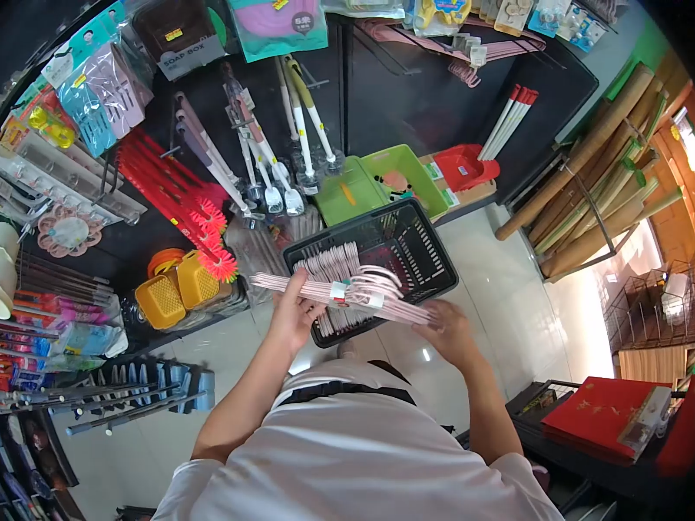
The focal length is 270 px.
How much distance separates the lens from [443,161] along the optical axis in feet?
5.00

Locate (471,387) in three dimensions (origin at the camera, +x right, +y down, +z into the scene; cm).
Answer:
(21.8, 21.4, 38.9)

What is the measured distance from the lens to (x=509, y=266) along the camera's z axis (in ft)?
5.36

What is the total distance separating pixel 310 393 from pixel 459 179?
1.56 meters

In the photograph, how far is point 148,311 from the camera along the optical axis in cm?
96.8

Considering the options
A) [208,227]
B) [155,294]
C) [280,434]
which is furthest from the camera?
[155,294]

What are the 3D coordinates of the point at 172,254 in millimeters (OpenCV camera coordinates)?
(-893, -41, 1172)

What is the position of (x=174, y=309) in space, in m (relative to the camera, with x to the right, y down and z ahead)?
(-0.835, 0.234, 1.090)

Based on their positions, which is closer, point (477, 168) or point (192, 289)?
point (192, 289)

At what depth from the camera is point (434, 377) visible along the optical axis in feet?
4.05

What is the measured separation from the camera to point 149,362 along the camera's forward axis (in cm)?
117.0

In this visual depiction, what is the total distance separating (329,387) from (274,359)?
0.10 metres

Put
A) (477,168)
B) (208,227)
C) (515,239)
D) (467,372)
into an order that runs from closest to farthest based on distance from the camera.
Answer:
(467,372) < (208,227) < (477,168) < (515,239)

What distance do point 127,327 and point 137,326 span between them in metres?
0.06

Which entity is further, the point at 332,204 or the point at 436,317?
the point at 332,204

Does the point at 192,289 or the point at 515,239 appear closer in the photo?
the point at 192,289

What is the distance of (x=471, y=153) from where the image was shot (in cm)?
139.7

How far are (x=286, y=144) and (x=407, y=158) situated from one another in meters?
0.71

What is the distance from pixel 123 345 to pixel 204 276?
632mm

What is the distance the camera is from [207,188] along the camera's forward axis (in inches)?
33.83

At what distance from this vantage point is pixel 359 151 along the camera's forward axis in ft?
3.97

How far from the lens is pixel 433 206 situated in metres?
1.31

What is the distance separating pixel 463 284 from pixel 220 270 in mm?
1448
